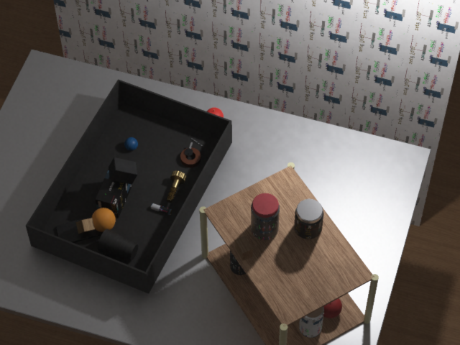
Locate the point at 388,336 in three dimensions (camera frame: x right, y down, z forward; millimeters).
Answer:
(575, 593, 4599)

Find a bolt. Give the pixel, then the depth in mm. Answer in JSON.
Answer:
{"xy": [177, 180], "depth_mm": 3944}

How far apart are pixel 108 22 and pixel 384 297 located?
4.645ft

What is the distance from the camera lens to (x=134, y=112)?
413.2 cm

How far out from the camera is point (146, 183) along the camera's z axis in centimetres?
397.9

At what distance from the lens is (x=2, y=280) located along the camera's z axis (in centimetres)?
379.4

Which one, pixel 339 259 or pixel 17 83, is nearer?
pixel 339 259

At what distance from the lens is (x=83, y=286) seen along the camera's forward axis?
378.1cm

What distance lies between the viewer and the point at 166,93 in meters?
4.18

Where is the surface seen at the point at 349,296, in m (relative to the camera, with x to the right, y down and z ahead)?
(0.354, 0.366, 3.748)

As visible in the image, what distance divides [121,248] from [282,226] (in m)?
0.51

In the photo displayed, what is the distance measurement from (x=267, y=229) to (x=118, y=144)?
76.2 centimetres

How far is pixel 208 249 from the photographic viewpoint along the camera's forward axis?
151.52 inches

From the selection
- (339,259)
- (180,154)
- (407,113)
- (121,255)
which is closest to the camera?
(339,259)

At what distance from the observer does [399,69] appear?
4134 millimetres

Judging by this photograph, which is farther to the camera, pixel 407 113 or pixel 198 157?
pixel 407 113

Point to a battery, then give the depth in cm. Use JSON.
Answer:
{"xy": [161, 209], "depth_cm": 390.6}

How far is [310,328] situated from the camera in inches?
142.50

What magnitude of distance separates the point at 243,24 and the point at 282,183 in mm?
748
